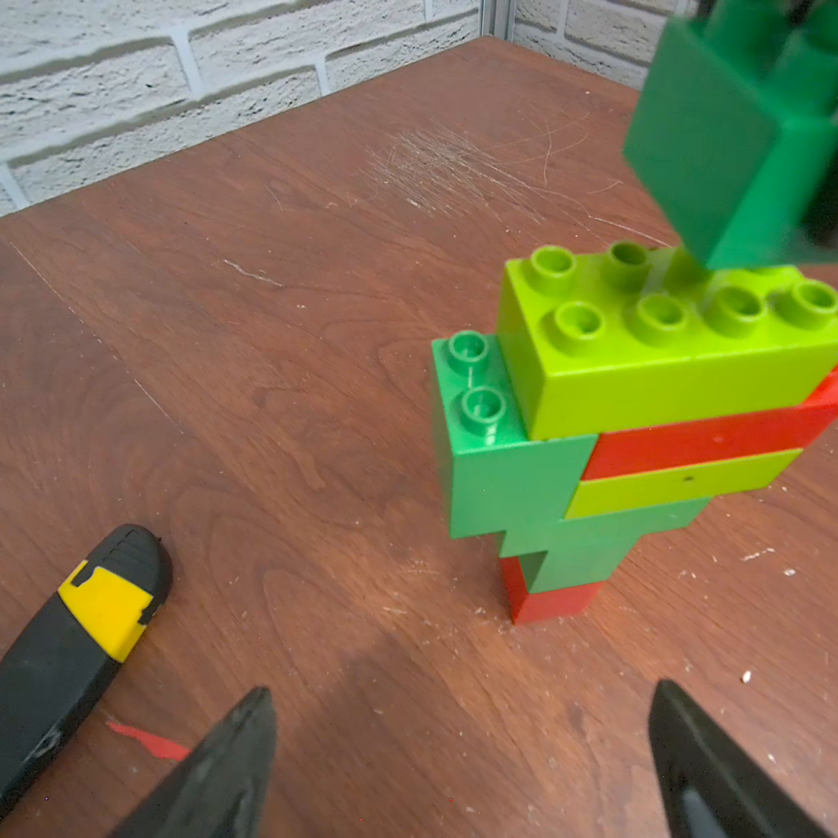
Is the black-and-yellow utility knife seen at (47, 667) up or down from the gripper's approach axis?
Down.
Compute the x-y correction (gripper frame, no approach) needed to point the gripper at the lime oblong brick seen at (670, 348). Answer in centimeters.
3.4 centimeters to the right, then 6.4 centimeters up.
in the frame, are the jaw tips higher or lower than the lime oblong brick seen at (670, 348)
Lower.
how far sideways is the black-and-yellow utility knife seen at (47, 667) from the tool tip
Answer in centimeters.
15.7 centimeters to the left.
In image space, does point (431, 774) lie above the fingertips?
No.
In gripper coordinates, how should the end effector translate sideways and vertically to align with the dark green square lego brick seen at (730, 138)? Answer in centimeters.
3.5 centimeters to the right, then 9.2 centimeters up.
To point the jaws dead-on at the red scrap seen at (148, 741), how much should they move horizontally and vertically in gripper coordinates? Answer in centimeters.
12.1 centimeters to the left, then 8.9 centimeters down.
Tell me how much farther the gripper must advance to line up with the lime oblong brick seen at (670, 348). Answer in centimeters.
Around 1.5 centimeters.
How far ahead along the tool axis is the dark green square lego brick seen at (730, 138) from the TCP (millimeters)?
Around 11 millimeters.
